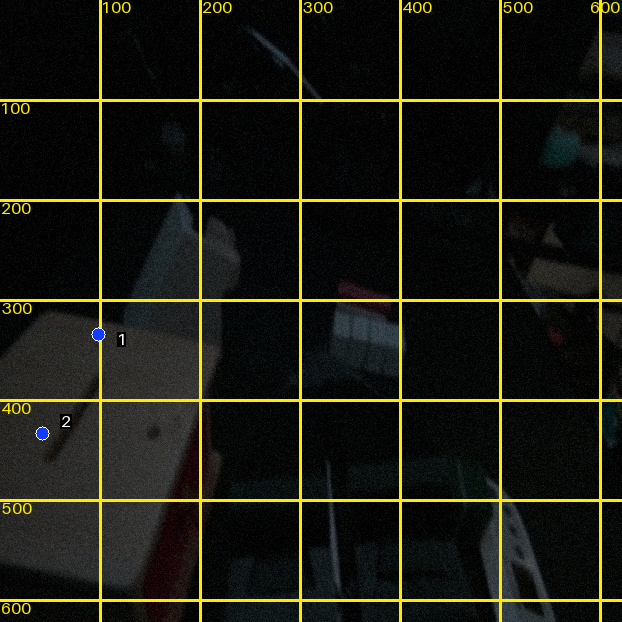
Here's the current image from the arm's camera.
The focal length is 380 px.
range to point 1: 332 mm.
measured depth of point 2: 260 mm.
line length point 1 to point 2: 87 mm.
